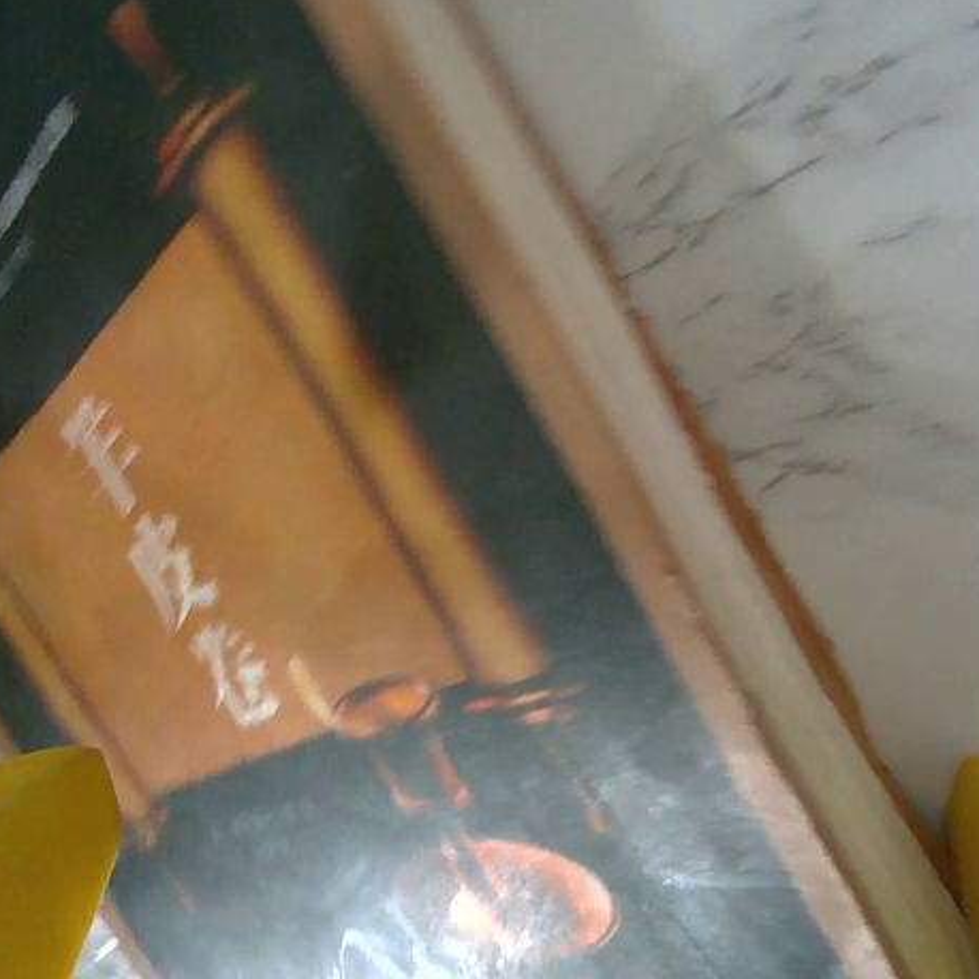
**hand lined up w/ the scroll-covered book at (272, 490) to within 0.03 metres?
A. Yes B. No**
B

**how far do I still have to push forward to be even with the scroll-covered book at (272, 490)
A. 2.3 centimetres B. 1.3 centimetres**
A

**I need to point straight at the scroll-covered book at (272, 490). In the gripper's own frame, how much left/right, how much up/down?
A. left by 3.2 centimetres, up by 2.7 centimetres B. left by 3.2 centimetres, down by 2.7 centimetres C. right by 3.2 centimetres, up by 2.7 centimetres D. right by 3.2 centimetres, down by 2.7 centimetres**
A

